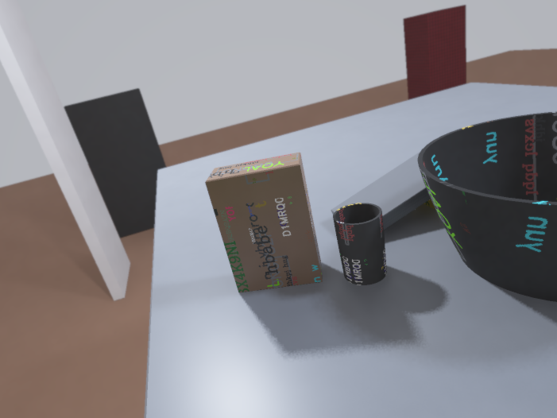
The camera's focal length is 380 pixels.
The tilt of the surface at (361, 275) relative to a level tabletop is 88 deg.
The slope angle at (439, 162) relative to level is 74 deg.
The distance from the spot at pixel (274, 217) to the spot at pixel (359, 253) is 2.6 inches.
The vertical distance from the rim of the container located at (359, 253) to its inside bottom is 1.7 inches.
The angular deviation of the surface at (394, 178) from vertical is 74 deg.
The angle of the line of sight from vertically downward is 67 deg.
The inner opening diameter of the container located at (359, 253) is 1.2 inches.
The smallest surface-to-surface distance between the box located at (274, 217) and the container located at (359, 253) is 0.6 inches.
